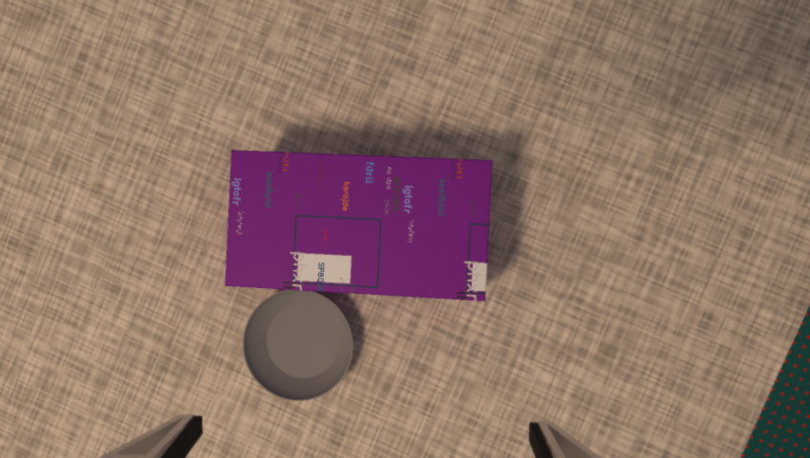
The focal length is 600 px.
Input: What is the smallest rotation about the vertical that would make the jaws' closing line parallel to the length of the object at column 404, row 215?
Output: Approx. 2°
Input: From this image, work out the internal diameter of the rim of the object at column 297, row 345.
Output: Approx. 80 mm
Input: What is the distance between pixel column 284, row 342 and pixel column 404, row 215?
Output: Approx. 151 mm
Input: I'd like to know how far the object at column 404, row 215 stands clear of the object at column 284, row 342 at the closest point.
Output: Approx. 5 mm
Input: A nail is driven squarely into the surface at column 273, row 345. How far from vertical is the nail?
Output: Approx. 0°
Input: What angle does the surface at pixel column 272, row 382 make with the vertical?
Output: Approx. 38°
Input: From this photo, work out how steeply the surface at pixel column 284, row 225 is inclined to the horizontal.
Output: Approx. 0°
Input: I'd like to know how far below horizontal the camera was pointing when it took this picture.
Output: Approx. 85°
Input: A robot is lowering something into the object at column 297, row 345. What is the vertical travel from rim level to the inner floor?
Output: Approx. 15 mm
